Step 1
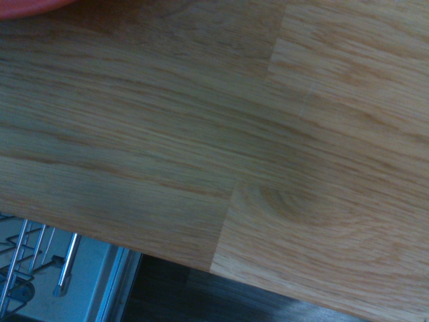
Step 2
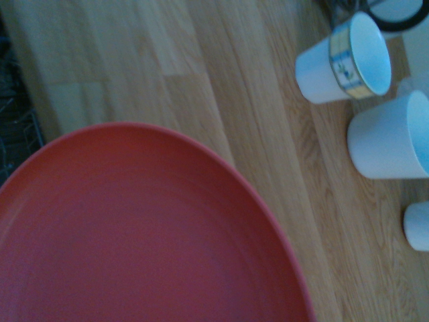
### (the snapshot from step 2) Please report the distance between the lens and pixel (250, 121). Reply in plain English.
Looks like 16.1 inches.

